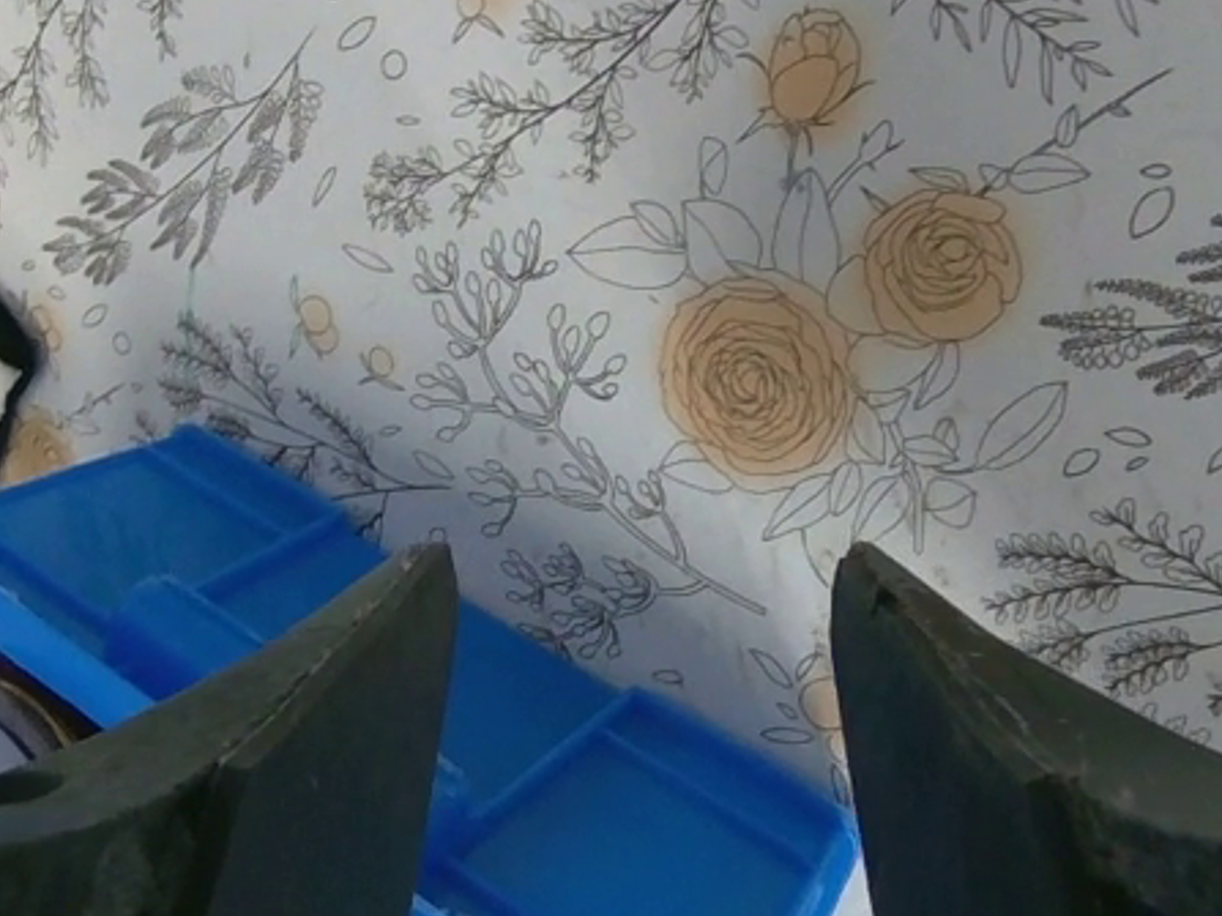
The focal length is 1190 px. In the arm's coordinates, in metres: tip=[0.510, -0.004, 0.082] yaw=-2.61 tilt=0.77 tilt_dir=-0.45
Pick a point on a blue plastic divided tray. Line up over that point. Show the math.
Blue plastic divided tray: at (638, 862)
Where the gripper would land: (842, 417)
Offset right in the image ≈ -0.019 m
Offset up in the image ≈ -0.071 m
Image right, in the arm's axes = (cos(yaw), sin(yaw)) = (cos(-2.61), sin(-2.61)) = (-0.862, -0.507)
Image up, in the arm's axes = (-sin(yaw), cos(yaw)) = (0.507, -0.862)
Move = offset right × image right + offset up × image up = -0.019 × (-0.862, -0.507) + (-0.071) × (0.507, -0.862) = (-0.020, 0.071) m
Goal = tip + move = (0.510, -0.004) + (-0.020, 0.071) = (0.490, 0.067) m
Length of the move = √((-0.020)² + 0.071²) = 0.074 m
Lined up before moving (within 0.02 m)? 0.074 ≥ 0.02, so no
